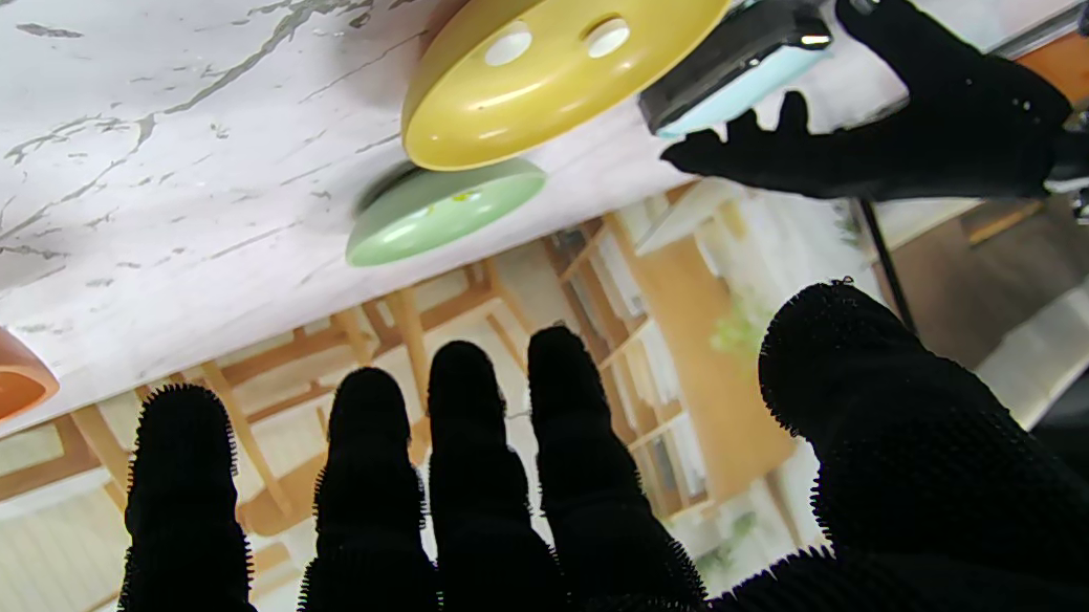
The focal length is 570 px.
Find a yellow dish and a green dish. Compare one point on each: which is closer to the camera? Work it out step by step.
Yellow dish: pixel (594, 16), depth ≈ 16.8 cm
Green dish: pixel (394, 220), depth ≈ 22.4 cm
Depths: 16.8 < 22.4
Answer: yellow dish
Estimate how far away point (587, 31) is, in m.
0.17
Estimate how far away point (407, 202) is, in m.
0.23
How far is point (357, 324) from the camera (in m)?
0.56
